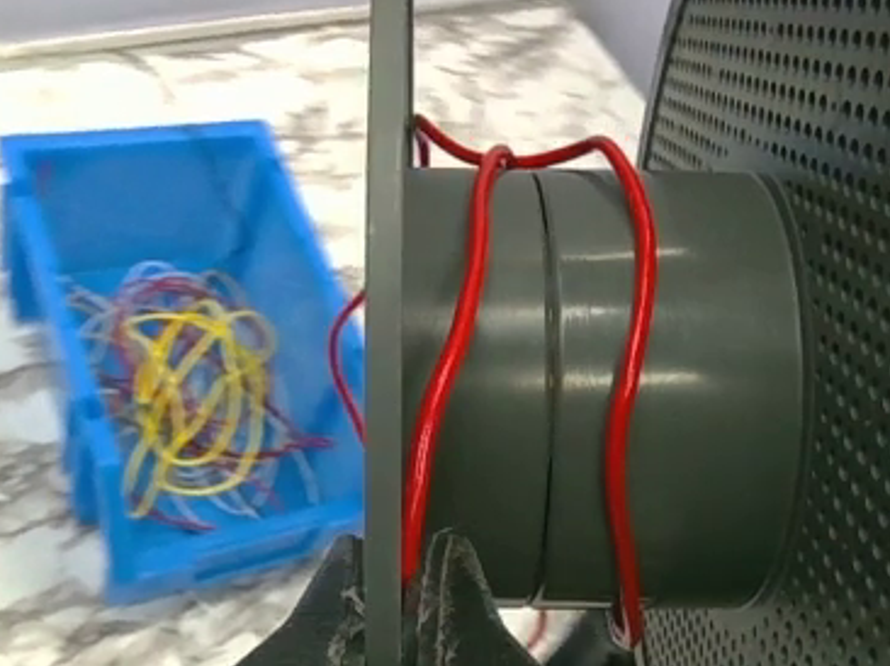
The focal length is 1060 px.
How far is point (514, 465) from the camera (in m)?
0.153
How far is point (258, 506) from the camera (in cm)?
60.9
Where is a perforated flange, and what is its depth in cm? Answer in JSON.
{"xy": [840, 71], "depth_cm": 14.6}
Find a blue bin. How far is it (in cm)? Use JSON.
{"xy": [173, 193], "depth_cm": 62.0}
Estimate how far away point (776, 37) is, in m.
0.167
